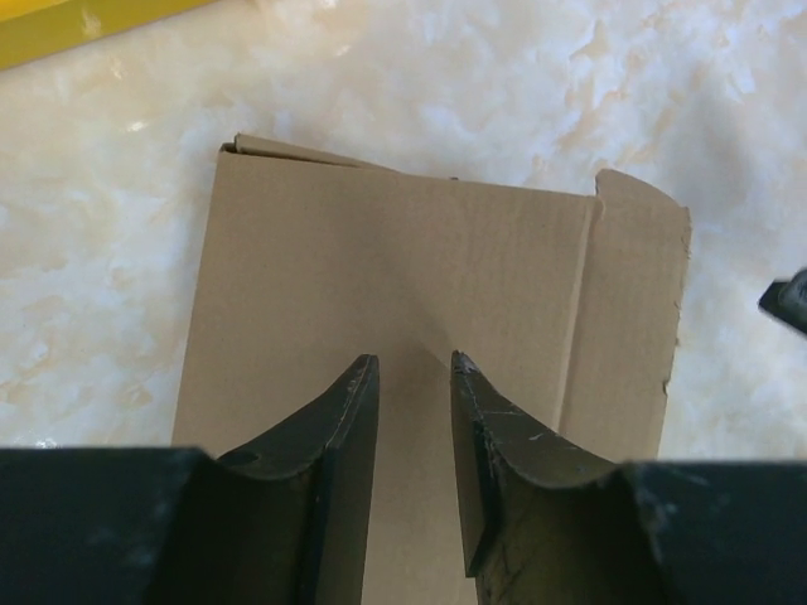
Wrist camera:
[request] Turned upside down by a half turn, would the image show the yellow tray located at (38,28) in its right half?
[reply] Yes
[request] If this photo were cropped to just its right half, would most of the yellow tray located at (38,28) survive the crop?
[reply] No
